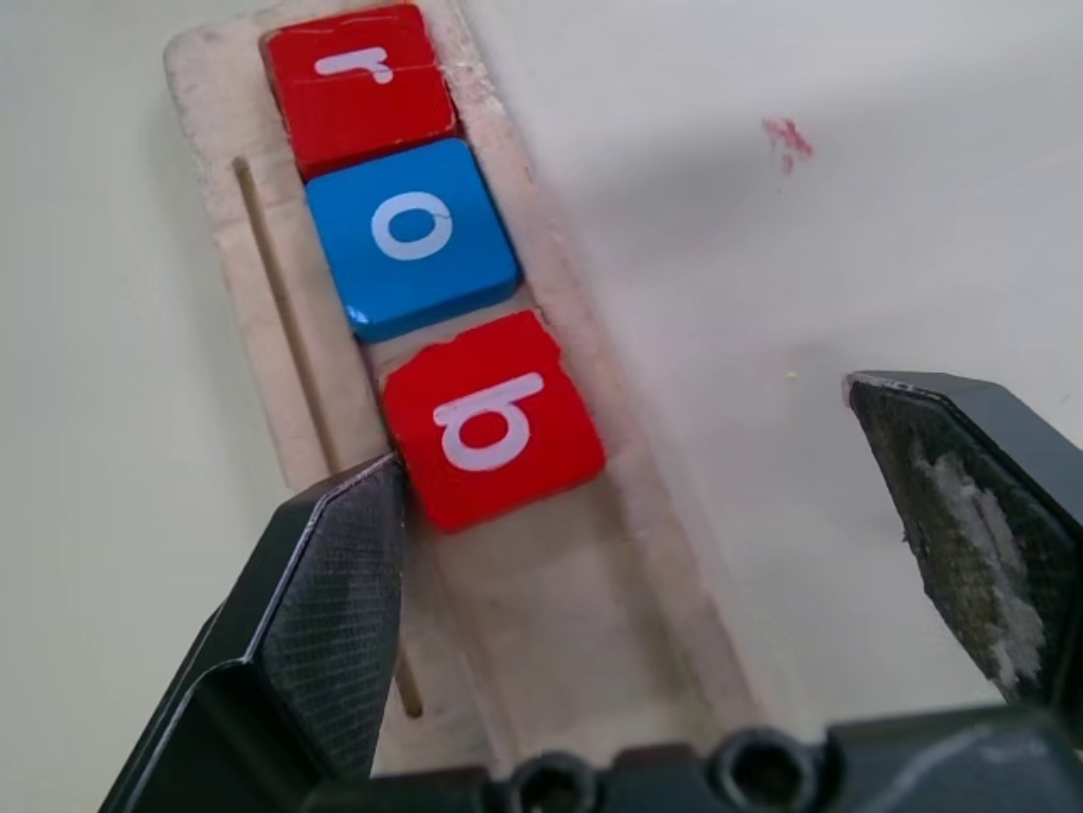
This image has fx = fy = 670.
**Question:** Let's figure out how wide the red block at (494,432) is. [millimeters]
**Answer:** Looks like 30 mm.

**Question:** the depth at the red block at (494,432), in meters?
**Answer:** About 0.108 m from the camera.

